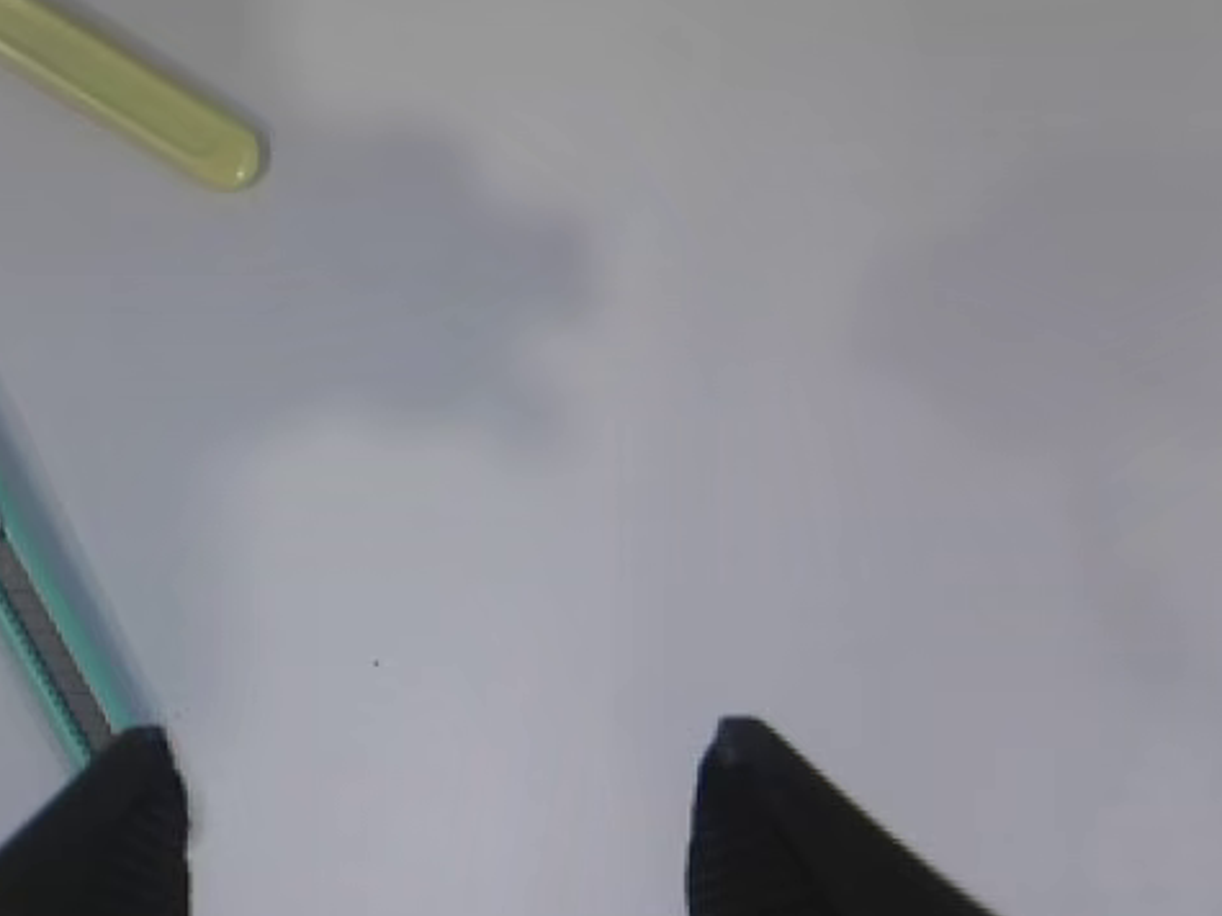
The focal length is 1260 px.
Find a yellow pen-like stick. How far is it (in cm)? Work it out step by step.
Pixel: (42, 57)
Edges: (15, 65), (54, 1)
Apparent size = √((54 - 15)² + (65 - 1)²) = 75 px
Real size ≈ 1.6 cm
Distance = focal length · real size / apparent size = 1260 · 1.6 / 75 = 26.9 cm
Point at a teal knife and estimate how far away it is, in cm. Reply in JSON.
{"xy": [6, 546], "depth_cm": 27.1}
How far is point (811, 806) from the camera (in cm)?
9.8
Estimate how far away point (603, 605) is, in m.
0.289
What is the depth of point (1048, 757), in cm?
29.7
